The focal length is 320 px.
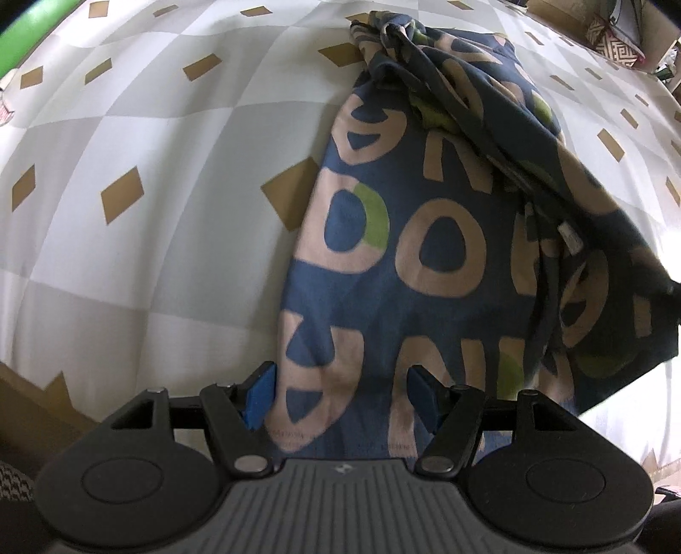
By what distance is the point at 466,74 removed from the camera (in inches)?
7.39

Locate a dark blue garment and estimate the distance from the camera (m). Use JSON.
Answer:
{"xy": [425, 238], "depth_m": 0.197}

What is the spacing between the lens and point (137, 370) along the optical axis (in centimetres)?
17.1

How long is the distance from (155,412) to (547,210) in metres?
0.247

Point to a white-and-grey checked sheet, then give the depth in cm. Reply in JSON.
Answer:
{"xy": [149, 127], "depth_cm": 23.9}

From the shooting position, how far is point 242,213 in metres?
0.197

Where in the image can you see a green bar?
(38, 25)

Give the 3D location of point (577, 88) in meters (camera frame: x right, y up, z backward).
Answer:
(0.413, 0.365, -0.351)

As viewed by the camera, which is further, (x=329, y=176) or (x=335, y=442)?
(x=329, y=176)

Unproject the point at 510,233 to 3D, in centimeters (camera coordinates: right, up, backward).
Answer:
(12.0, 4.5, -20.2)

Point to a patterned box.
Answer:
[616, 43]

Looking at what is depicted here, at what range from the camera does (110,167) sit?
0.223 meters

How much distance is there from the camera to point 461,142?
8.84 inches

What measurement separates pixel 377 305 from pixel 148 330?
0.147m

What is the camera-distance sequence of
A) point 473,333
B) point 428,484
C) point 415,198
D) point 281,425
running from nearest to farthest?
point 428,484
point 281,425
point 473,333
point 415,198

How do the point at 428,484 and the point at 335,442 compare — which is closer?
the point at 428,484

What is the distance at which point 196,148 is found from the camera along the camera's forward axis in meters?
0.223

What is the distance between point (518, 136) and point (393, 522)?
23.2 cm

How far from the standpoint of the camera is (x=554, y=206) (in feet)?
0.586

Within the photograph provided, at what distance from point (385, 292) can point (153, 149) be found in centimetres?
24.4

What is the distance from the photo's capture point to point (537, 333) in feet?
0.579
